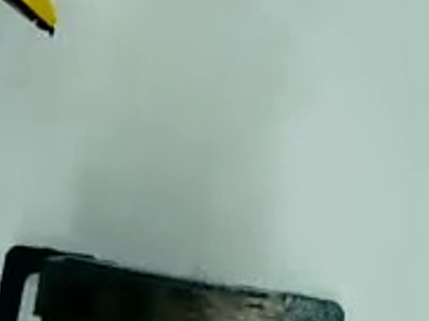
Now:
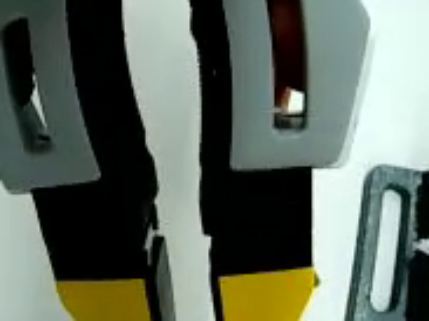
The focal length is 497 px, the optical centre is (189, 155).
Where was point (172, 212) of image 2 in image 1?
out of view
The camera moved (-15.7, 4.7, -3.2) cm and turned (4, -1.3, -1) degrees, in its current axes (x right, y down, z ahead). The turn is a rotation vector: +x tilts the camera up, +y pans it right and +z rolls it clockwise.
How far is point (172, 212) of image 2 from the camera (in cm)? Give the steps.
Same point in image 1: out of view, so can't triangulate
Depth by eye ≈ 23.0 cm
